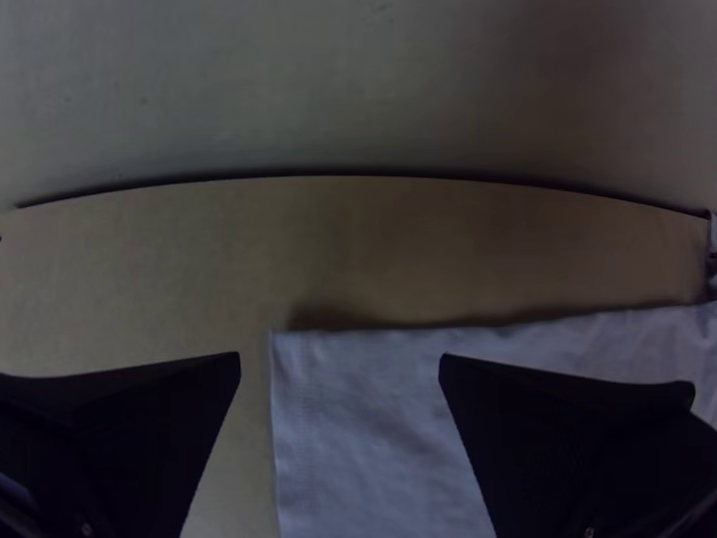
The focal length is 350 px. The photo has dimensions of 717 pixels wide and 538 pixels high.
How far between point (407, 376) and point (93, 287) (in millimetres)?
197

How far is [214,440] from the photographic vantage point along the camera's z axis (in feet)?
0.28

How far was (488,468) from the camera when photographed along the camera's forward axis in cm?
7.5

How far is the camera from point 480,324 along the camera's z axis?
7.37 inches

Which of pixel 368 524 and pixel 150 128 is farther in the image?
pixel 150 128

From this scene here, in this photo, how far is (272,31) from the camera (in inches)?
5.08

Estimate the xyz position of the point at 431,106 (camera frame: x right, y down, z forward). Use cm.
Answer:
(4.3, -9.5, 18.2)

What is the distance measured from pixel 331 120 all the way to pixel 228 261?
0.10 meters

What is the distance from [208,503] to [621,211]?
14.65 inches

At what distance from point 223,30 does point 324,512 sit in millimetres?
244

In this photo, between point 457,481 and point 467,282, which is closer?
point 457,481

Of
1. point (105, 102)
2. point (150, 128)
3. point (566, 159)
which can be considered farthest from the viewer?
point (566, 159)

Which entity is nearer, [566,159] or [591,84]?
[591,84]

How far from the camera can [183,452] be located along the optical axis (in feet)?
0.22

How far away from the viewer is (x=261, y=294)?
0.18m

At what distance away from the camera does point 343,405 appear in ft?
0.54

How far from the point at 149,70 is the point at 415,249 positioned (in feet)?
0.59

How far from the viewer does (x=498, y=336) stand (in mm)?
185

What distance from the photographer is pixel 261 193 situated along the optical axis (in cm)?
19.8

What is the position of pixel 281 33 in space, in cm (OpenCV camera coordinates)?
(-3.4, -11.1, 13.1)

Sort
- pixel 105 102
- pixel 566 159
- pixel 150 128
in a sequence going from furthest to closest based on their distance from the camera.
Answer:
pixel 566 159, pixel 150 128, pixel 105 102

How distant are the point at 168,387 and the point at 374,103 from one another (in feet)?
0.57

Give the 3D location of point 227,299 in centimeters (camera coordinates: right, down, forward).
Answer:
(-7.0, 1.6, 17.6)
